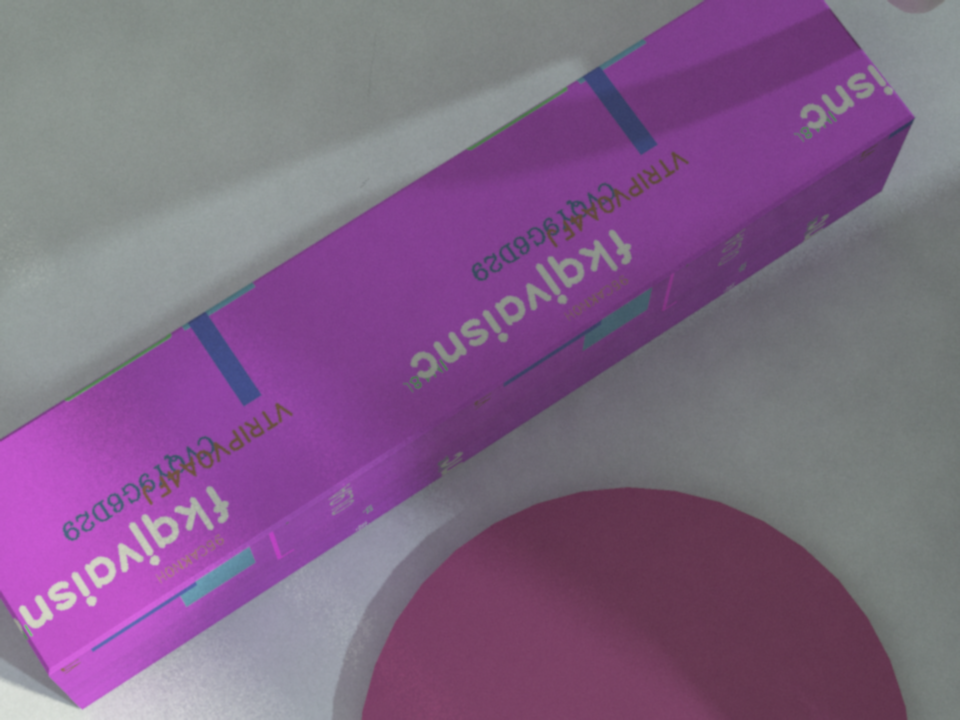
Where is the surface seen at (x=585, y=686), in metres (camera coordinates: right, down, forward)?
(0.020, 0.061, 0.459)

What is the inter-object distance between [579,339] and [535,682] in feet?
0.217

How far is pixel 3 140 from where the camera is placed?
0.495 metres

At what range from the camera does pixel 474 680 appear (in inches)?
18.08

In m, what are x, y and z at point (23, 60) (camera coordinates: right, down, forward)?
(-0.094, -0.061, 0.500)

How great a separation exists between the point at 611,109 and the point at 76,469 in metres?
0.119

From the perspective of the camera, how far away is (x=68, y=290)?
48.6 cm

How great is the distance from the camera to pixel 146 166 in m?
0.493

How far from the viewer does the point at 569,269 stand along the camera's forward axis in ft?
1.460

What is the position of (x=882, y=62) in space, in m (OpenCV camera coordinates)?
(0.083, -0.061, 0.501)

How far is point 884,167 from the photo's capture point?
47.5cm

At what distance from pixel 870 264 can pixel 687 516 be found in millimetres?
65

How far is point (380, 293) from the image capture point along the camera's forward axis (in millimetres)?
443

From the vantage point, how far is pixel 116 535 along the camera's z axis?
0.430m

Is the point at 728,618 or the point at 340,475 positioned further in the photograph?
the point at 728,618

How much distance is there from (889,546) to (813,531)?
15 mm

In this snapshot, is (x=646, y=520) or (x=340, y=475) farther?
(x=646, y=520)

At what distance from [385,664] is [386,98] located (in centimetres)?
11.7

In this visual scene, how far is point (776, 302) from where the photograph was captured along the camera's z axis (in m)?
0.486
